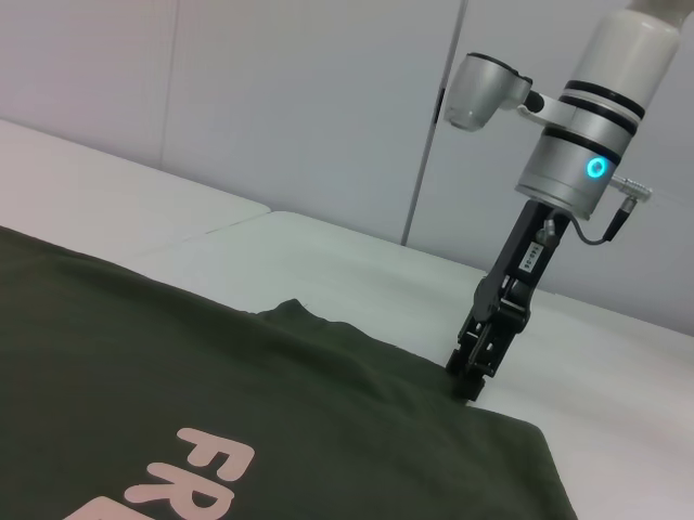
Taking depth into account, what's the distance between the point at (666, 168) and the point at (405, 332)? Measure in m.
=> 0.373 metres
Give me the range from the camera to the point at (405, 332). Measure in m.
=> 0.596 metres
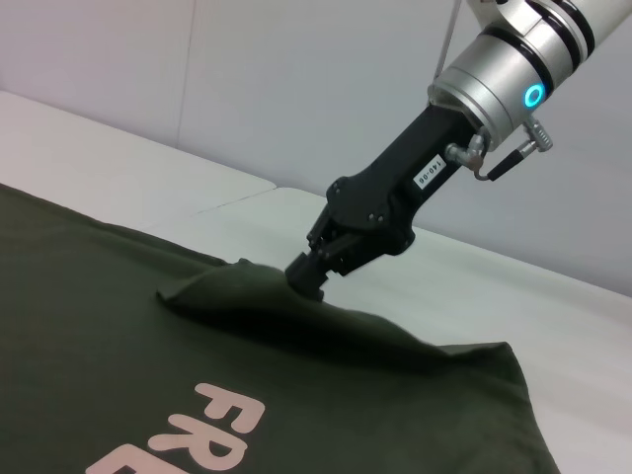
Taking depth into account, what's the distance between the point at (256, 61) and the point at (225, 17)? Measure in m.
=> 0.078 metres
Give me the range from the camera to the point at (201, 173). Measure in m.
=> 0.875 metres
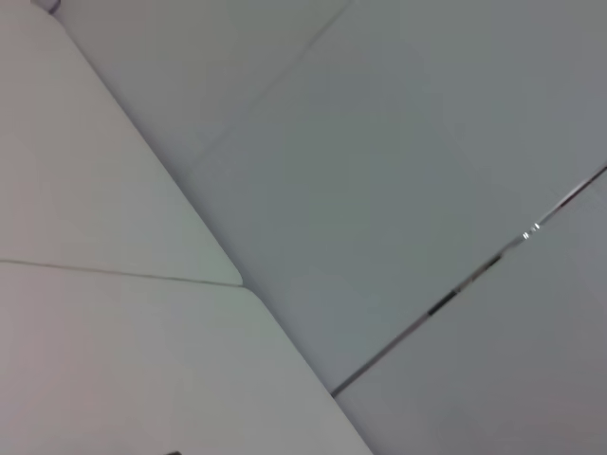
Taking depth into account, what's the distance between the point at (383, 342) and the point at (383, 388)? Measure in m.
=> 0.055 metres
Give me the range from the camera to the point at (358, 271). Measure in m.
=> 0.746 metres
